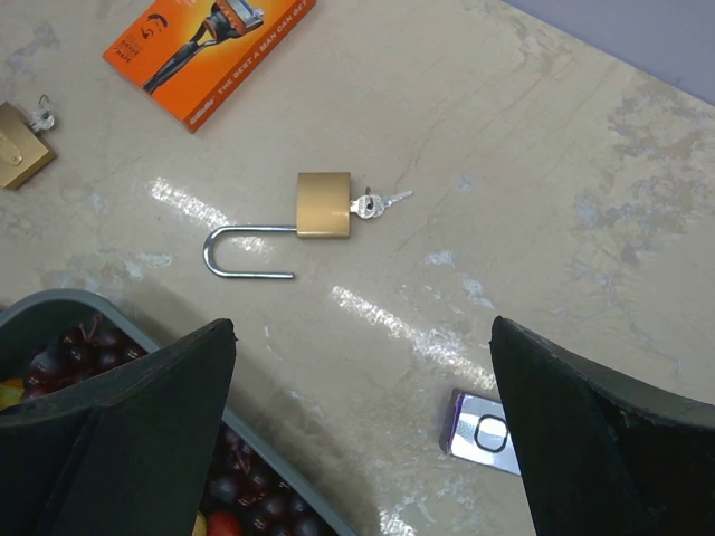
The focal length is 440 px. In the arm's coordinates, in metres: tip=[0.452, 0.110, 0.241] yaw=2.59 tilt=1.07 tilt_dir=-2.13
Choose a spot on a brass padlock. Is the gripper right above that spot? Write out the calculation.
Brass padlock: at (324, 206)
Where the gripper would land: (364, 346)
Error right in the image ≈ -0.034 m
Error up in the image ≈ 0.116 m
Image right, in the arm's axes = (cos(yaw), sin(yaw)) = (cos(2.59), sin(2.59)) = (-0.852, 0.524)
Image up, in the arm's axes = (-sin(yaw), cos(yaw)) = (-0.524, -0.852)
Move = error right · image right + error up · image up = -0.034 · (-0.852, 0.524) + 0.116 · (-0.524, -0.852) = (-0.032, -0.117) m
New position = tip + move = (0.452, 0.110) + (-0.032, -0.117) = (0.420, -0.007) m
Distance to move = √((-0.032)² + (-0.117)²) = 0.121 m
Lined up (within 0.02 m)? 0.121 ≥ 0.02, so no
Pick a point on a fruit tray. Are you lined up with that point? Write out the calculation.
Fruit tray: at (254, 486)
Where the gripper would land: (364, 346)
Error right in the image ≈ -0.081 m
Error up in the image ≈ -0.101 m
Image right, in the arm's axes = (cos(yaw), sin(yaw)) = (cos(2.59), sin(2.59)) = (-0.852, 0.524)
Image up, in the arm's axes = (-sin(yaw), cos(yaw)) = (-0.524, -0.852)
Move = error right · image right + error up · image up = -0.081 · (-0.852, 0.524) + (-0.101) · (-0.524, -0.852) = (0.122, 0.044) m
New position = tip + move = (0.452, 0.110) + (0.122, 0.044) = (0.574, 0.154) m
Distance to move = √(0.122² + 0.044²) = 0.130 m
Lined up (within 0.02 m)? 0.130 ≥ 0.02, so no
